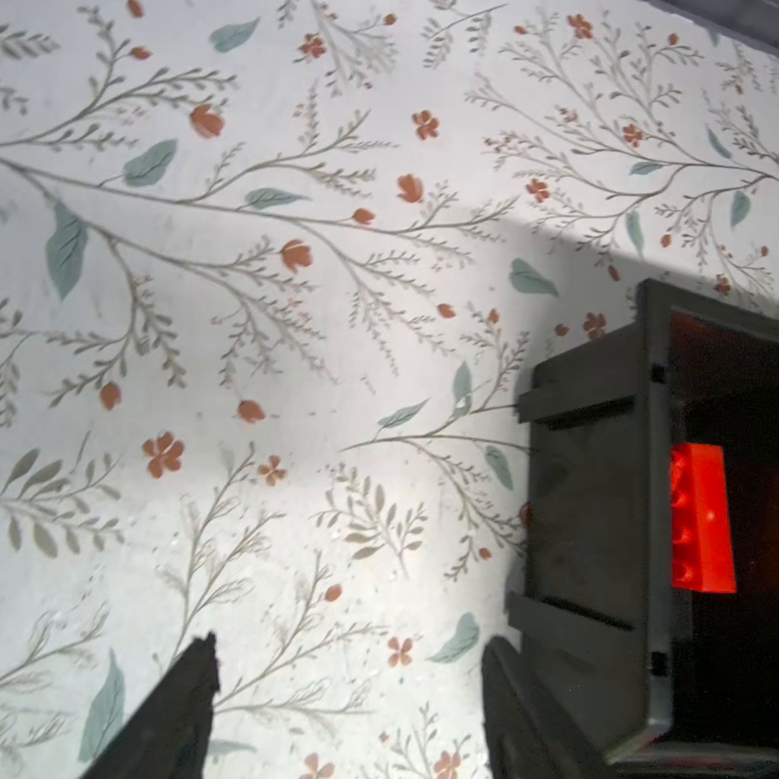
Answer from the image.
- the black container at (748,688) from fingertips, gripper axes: Right by 18.6cm / down by 11.5cm / forward by 6.9cm
